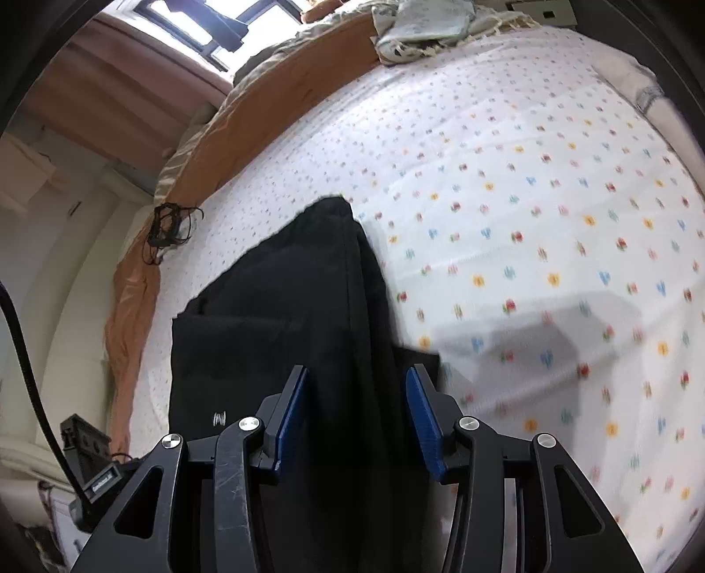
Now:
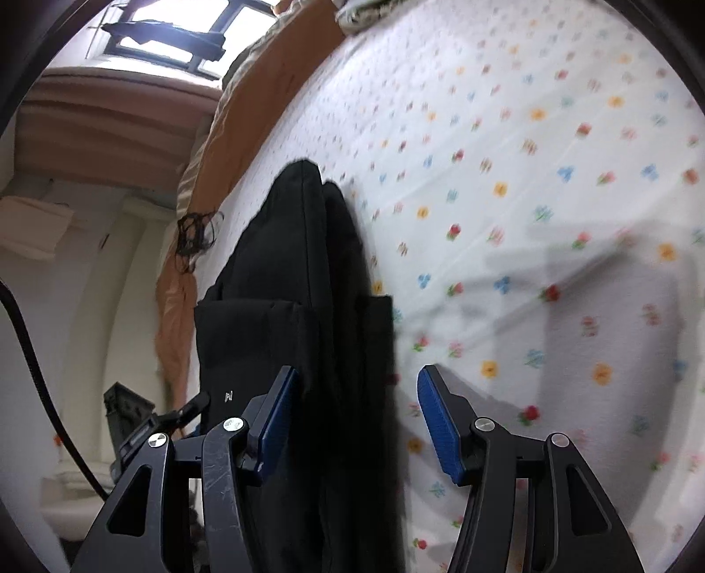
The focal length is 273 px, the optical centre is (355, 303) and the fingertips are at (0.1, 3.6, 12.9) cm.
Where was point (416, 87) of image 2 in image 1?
[470, 148]
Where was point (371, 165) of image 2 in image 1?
[417, 214]
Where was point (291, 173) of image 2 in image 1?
[328, 206]
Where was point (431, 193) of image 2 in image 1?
[486, 265]
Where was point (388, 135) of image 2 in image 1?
[438, 189]
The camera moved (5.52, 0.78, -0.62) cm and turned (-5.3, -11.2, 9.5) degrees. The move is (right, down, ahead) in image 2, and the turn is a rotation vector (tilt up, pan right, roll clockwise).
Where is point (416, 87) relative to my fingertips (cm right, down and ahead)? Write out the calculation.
Match in image 1: (470, 148)
Lens distortion: large, but it mostly cancels out here
With the camera's turn undone = (470, 148) rotated by (5.3, 11.2, -9.5) degrees = (514, 68)
Shift in x = 514 - 416 = 98 px
Pixels from centre = 514 - 355 = 159 px
Depth = (focal length · move right - pixels from centre · move ahead) / shift = (273 · 5.52 - 159 · (-0.62)) / 98 = (1506.96 - (-98.58)) / 98 = 1605.54 / 98 = 16.4 cm
Right of the camera ≈ 4.9 cm
Down from the camera ≈ -17.4 cm
Offset = (right, down, depth) - fingertips = (4.9, -17.4, 16.4) - (0.1, 3.6, 12.9) = (4.8, -21.0, 3.5) cm
If I closed now, would that point be between the fingertips? no
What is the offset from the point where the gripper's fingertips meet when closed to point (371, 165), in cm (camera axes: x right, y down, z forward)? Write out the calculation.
Match in image 1: (417, 214)
Lens distortion: small
With the camera's turn undone = (417, 214) rotated by (5.3, 11.2, -9.5) degrees = (460, 164)
Shift in x = 460 - 371 = 89 px
Pixels from centre = 460 - 355 = 105 px
Depth = (focal length · move right - pixels from centre · move ahead) / shift = (273 · 5.52 - 105 · (-0.62)) / 89 = (1506.96 - (-65.1)) / 89 = 1572.06 / 89 = 17.7 cm
Right of the camera ≈ 1.1 cm
Down from the camera ≈ -9.9 cm
Offset = (right, down, depth) - fingertips = (1.1, -9.9, 17.7) - (0.1, 3.6, 12.9) = (1.0, -13.5, 4.8) cm
If I closed now, would that point be between the fingertips? no
